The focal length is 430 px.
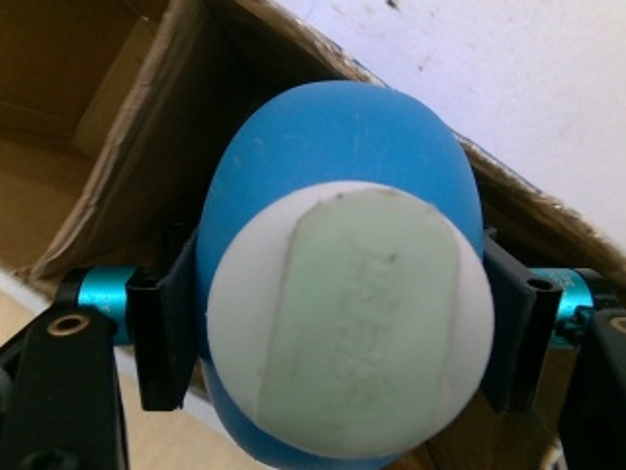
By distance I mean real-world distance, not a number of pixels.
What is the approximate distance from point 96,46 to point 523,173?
0.270 metres

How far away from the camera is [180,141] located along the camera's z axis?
0.522 ft

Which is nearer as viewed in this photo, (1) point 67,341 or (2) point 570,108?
(1) point 67,341

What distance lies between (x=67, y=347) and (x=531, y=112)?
283 millimetres

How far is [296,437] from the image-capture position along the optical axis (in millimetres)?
64

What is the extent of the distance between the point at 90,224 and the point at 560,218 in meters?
0.127

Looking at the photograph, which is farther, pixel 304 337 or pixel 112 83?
pixel 112 83

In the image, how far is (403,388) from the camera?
6.4 centimetres

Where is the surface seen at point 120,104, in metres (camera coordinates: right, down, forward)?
(-0.124, -0.084, 0.265)

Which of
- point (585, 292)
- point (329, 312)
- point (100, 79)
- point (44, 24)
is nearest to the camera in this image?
point (329, 312)

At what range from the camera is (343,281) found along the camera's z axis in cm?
6.1

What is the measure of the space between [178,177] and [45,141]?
111 mm

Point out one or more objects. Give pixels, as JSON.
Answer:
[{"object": "bottle", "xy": [341, 138]}]

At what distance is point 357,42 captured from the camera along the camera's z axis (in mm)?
264

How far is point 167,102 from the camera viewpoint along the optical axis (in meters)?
0.128

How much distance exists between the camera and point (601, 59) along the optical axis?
26.3 cm

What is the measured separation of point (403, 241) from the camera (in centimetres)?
6.1

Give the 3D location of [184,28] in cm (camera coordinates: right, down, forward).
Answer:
(-3.5, -5.7, 11.5)
